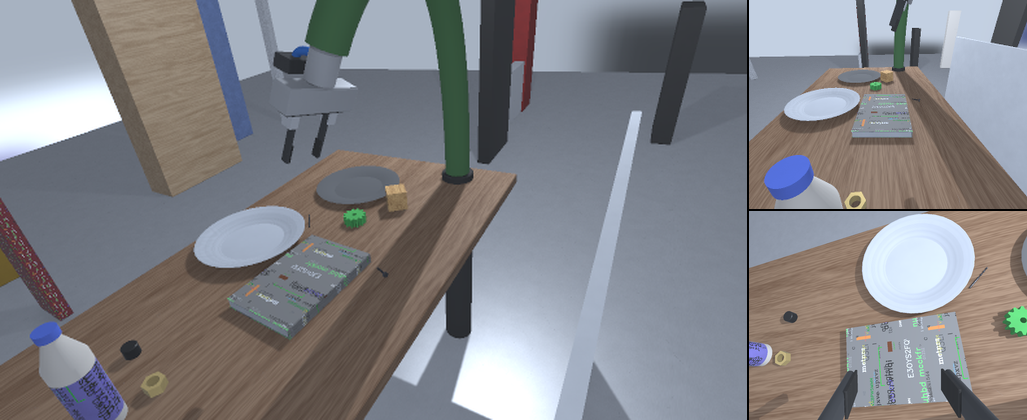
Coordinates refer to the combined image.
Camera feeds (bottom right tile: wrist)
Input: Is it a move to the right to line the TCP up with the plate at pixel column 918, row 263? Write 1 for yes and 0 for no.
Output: 1
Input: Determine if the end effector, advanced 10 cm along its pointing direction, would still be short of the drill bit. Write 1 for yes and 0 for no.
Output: 1
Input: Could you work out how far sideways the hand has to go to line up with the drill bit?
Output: right 19.3 cm
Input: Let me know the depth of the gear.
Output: ~35.3 cm
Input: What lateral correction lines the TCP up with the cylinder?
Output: left 26.6 cm
